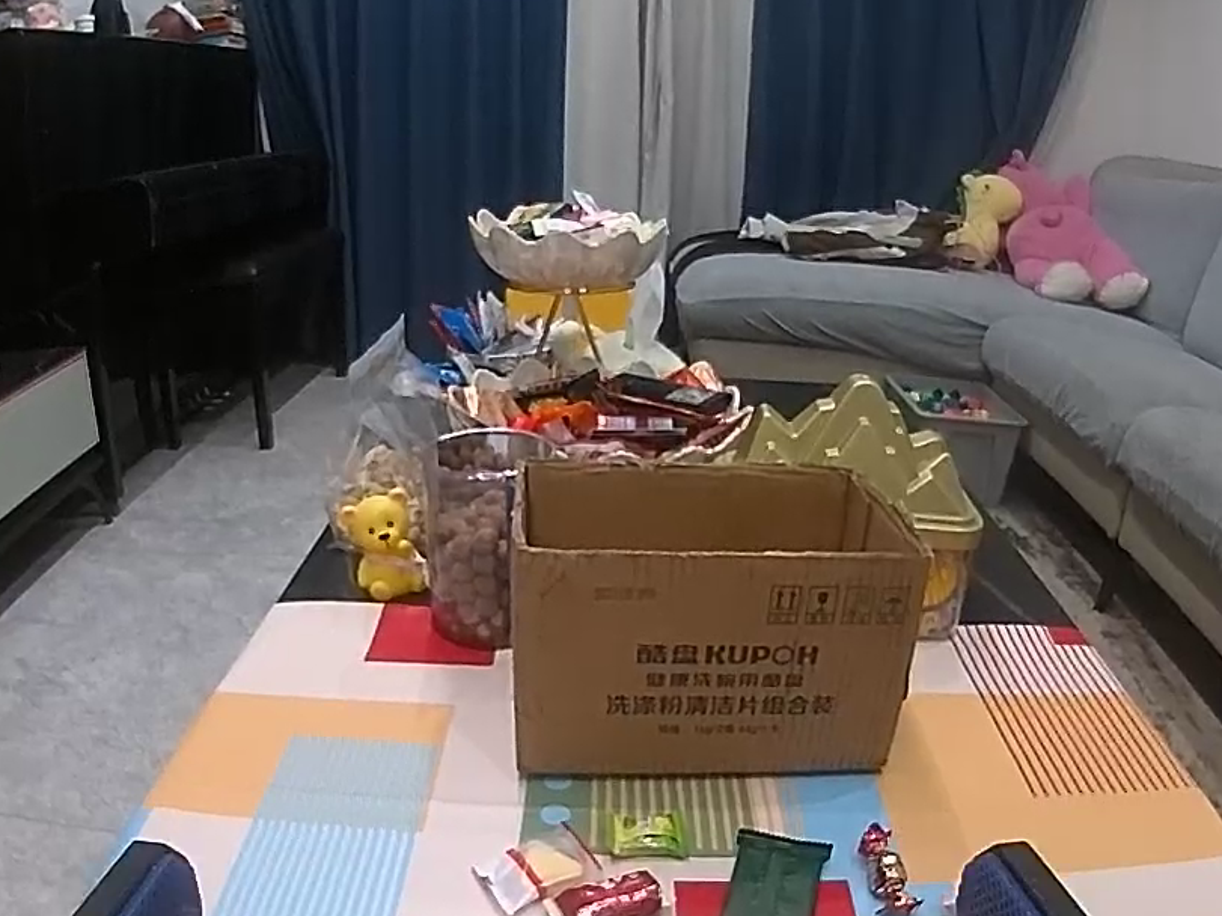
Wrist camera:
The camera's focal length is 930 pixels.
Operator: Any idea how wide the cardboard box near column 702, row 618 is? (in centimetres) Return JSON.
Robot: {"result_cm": 22.9}
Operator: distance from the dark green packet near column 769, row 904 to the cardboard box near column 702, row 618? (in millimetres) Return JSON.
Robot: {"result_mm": 159}
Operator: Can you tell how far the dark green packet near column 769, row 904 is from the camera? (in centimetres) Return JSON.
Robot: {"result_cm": 45.5}
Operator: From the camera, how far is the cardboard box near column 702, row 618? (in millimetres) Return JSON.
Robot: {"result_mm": 503}
